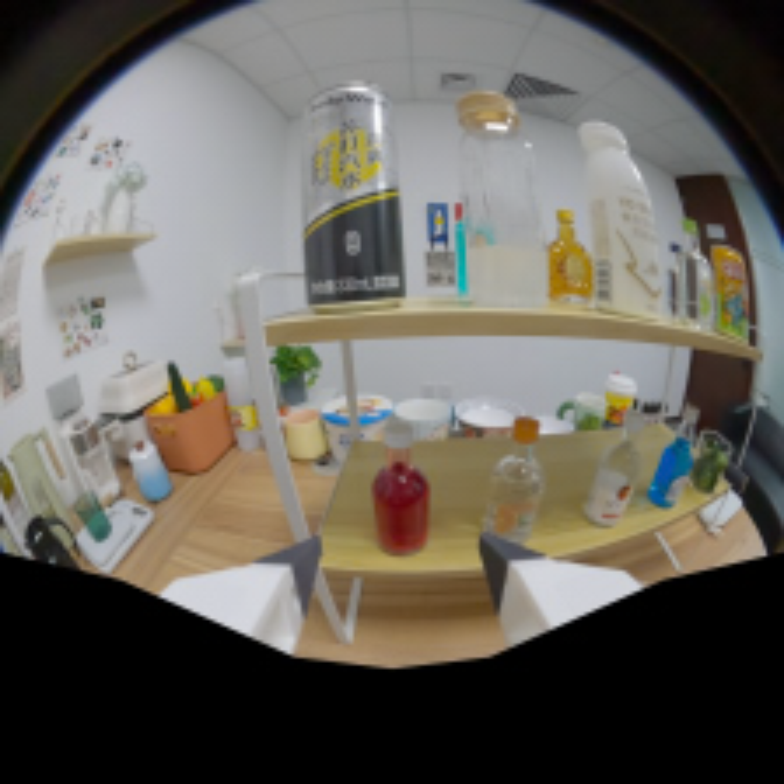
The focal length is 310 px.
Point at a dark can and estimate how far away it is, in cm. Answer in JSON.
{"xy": [348, 166], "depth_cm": 11.6}
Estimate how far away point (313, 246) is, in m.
0.14
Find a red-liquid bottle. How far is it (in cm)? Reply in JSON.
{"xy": [400, 491], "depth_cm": 18.3}
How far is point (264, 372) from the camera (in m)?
0.14
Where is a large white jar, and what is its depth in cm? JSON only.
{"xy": [628, 264], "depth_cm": 12.7}
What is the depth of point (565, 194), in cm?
151.6
